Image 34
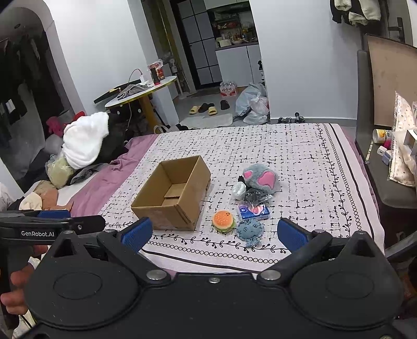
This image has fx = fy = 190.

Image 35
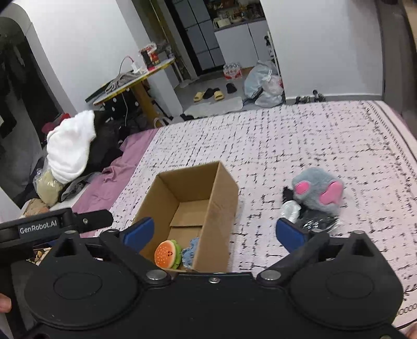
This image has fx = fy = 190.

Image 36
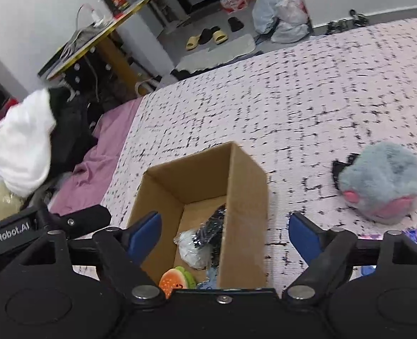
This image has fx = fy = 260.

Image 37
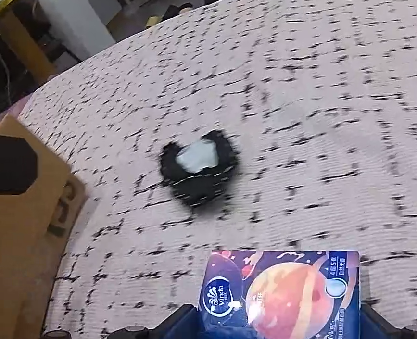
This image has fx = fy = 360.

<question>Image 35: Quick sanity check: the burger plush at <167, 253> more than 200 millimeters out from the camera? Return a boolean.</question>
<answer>true</answer>
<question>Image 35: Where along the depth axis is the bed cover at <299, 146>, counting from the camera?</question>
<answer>The bed cover at <299, 146> sits about 446 millimeters away.</answer>
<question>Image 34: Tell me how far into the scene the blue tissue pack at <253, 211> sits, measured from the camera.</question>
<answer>The blue tissue pack at <253, 211> sits about 456 millimeters away.</answer>
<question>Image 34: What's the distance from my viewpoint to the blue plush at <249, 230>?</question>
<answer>420 millimeters.</answer>
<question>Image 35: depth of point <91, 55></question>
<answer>Maybe 1298 millimeters.</answer>
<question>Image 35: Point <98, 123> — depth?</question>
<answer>I'd say 722 millimeters.</answer>
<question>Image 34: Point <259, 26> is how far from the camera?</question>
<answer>1210 millimeters, roughly.</answer>
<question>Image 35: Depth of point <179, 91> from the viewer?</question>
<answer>Its depth is about 2823 millimeters.</answer>
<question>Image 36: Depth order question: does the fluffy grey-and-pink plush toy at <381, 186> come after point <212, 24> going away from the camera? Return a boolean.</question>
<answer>false</answer>
